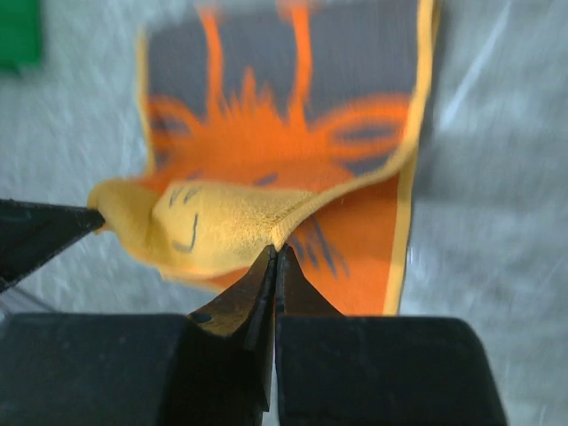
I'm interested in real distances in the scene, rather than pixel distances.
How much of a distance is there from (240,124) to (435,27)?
6.31 inches

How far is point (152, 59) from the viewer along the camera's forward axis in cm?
34.2

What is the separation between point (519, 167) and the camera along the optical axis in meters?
0.197

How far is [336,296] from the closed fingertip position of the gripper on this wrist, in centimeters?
13.2

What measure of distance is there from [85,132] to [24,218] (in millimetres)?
206

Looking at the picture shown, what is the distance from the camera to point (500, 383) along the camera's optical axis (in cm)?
21.7

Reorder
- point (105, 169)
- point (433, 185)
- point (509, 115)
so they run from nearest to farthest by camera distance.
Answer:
point (509, 115) → point (433, 185) → point (105, 169)

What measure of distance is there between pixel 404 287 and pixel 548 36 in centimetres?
16.7

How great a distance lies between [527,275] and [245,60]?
0.252m

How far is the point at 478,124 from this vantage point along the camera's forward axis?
8.07 inches

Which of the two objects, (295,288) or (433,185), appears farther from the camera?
(433,185)

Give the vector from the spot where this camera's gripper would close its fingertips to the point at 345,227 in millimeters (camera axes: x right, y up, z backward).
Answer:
(45, 6, -106)

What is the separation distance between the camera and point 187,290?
1.188ft

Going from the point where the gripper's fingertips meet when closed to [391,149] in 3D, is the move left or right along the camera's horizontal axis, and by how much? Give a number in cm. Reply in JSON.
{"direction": "right", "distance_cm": 7.2}

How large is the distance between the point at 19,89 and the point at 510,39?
23.63 inches

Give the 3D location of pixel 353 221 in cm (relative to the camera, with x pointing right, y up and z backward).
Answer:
(4.5, -0.7, -25.2)

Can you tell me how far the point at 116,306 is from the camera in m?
0.438

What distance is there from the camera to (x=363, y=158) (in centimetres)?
24.1

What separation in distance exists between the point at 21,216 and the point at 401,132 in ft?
0.899

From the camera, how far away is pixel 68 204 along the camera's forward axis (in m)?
0.466

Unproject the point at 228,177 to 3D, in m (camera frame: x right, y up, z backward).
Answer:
(-0.053, 0.028, -0.300)

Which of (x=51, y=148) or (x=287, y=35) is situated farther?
(x=51, y=148)

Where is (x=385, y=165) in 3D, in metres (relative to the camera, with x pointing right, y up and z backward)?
(0.063, 0.030, -0.231)

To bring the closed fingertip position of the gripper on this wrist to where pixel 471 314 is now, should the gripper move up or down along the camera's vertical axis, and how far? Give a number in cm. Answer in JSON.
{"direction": "down", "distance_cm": 4.8}

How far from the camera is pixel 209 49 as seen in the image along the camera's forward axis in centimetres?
30.3

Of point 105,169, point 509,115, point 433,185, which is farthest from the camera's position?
point 105,169
